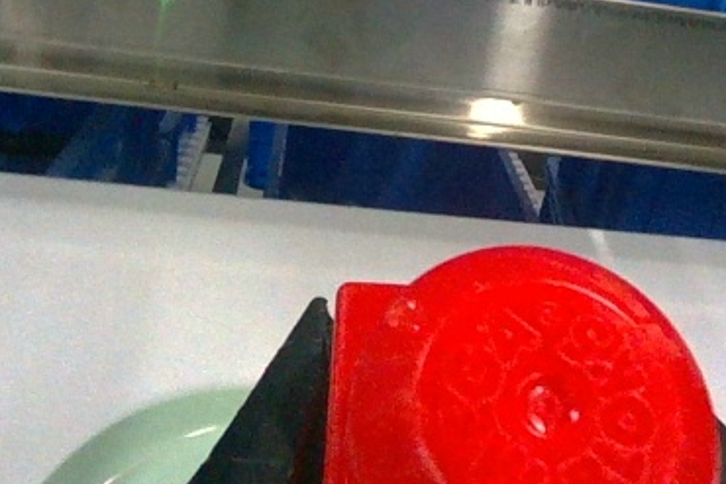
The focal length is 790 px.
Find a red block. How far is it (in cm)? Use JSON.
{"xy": [518, 451], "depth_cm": 6.2}
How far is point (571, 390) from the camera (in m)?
0.064
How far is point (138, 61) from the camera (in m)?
0.427
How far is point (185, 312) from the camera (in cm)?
42.9
